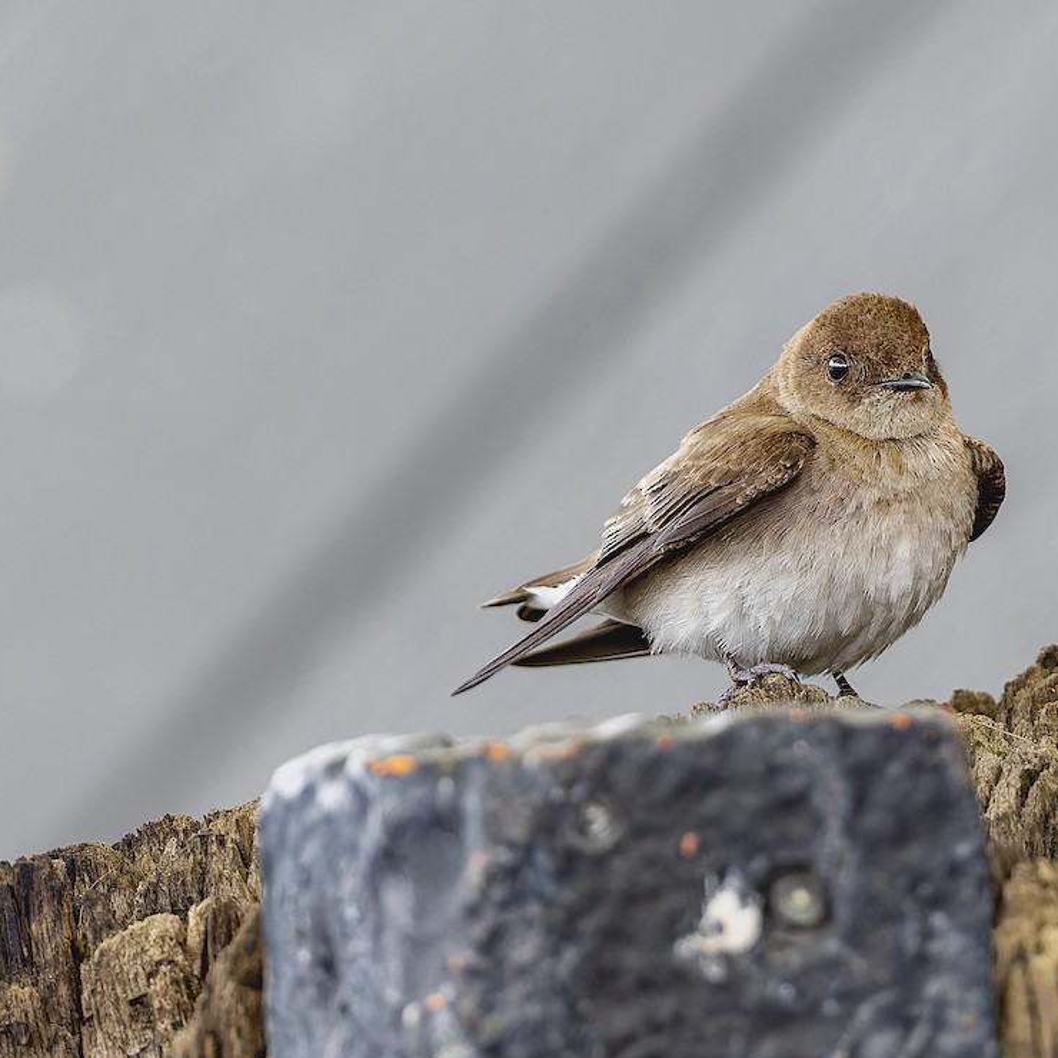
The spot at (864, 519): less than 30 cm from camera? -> No
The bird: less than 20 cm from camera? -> No
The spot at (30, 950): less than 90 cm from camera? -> Yes
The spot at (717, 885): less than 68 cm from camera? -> Yes
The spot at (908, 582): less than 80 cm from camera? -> Yes
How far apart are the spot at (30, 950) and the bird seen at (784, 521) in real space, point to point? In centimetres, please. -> 17.6 cm
